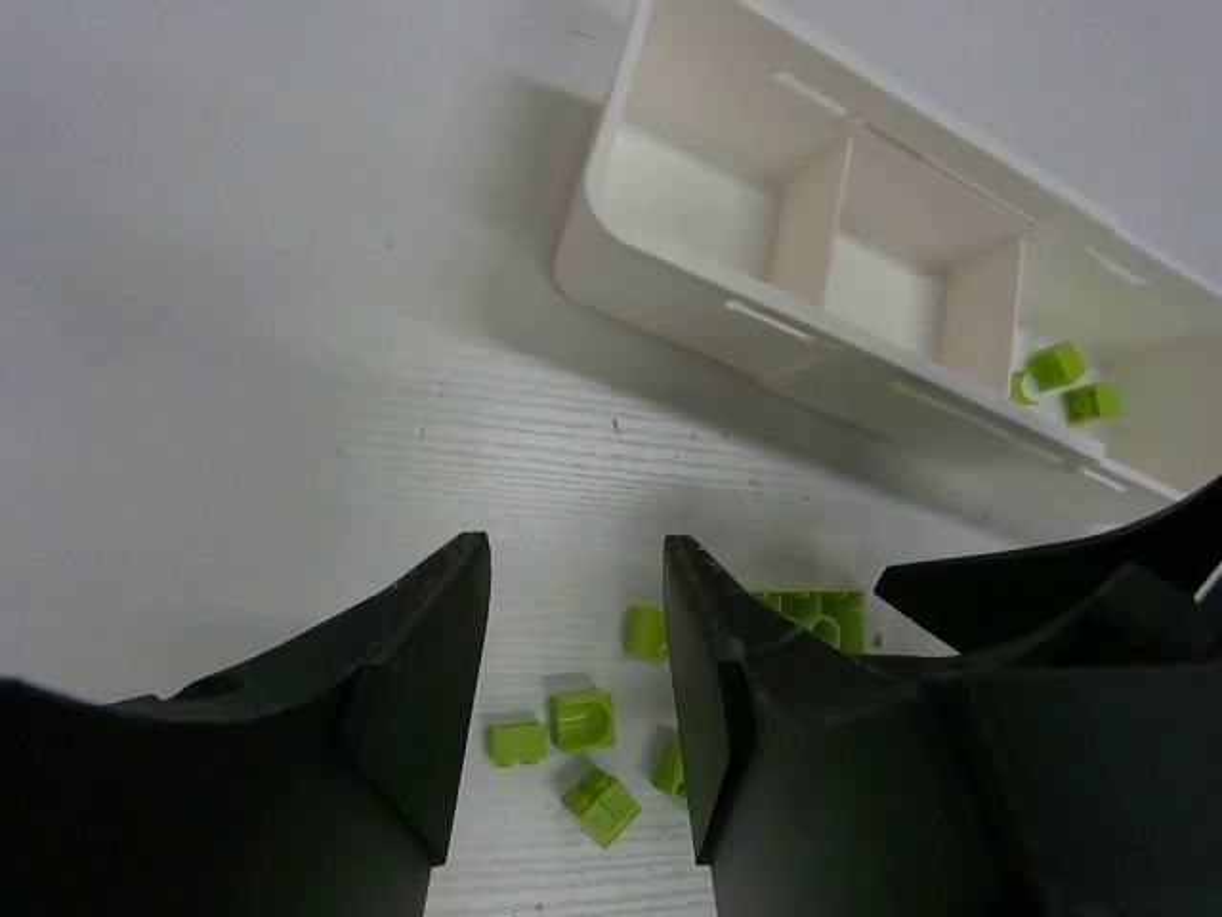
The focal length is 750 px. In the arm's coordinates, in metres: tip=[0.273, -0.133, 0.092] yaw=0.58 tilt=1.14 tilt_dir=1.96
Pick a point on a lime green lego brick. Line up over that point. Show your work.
Lime green lego brick: pixel (604, 807)
Spot straight below the gripper: (487, 579)
Offset right in the image ~ 0.034 m
Offset up in the image ~ -0.067 m
Image right, in the arm's axes = (cos(yaw), sin(yaw)) = (cos(0.58), sin(0.58)) = (0.836, 0.548)
Image up, in the arm's axes = (-sin(yaw), cos(yaw)) = (-0.548, 0.836)
Move = offset right * image right + offset up * image up = 0.034 * (0.836, 0.548) + (-0.067) * (-0.548, 0.836) = (0.065, -0.037) m
Goal = tip + move = (0.273, -0.133) + (0.065, -0.037) = (0.338, -0.170) m
Distance to move = sqrt(0.065**2 + (-0.037)**2) = 0.075 m
Lined up to begin with (within 0.02 m)? 0.075 >= 0.02, so no
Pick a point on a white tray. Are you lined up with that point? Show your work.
White tray: pixel (783, 214)
Spot straight below the gripper: (487, 579)
Offset right in the image ~ 0.108 m
Offset up in the image ~ 0.142 m
Image right, in the arm's axes = (cos(yaw), sin(yaw)) = (cos(0.58), sin(0.58)) = (0.836, 0.548)
Image up, in the arm's axes = (-sin(yaw), cos(yaw)) = (-0.548, 0.836)
Move = offset right * image right + offset up * image up = 0.108 * (0.836, 0.548) + 0.142 * (-0.548, 0.836) = (0.012, 0.178) m
Goal = tip + move = (0.273, -0.133) + (0.012, 0.178) = (0.285, 0.045) m
Distance to move = sqrt(0.012**2 + 0.178**2) = 0.178 m
Lined up (within 0.02 m)? 0.178 >= 0.02, so no
